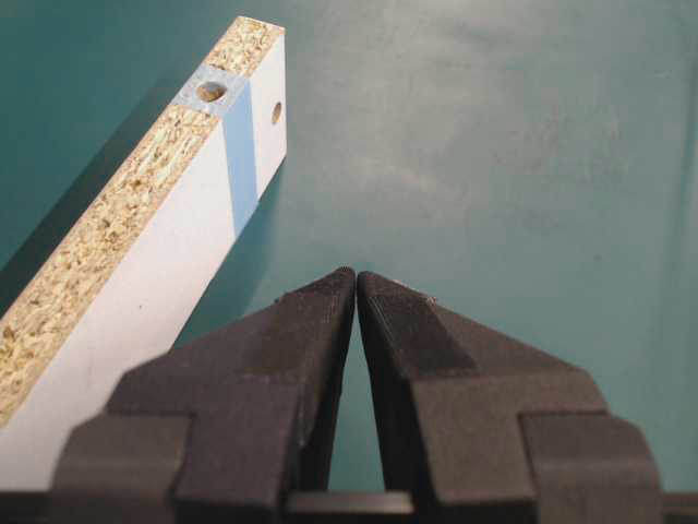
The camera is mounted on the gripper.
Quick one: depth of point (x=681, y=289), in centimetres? 17.6
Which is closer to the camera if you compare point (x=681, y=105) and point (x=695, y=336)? point (x=695, y=336)
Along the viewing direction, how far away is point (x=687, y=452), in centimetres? 15.2
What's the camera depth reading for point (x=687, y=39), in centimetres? 24.2
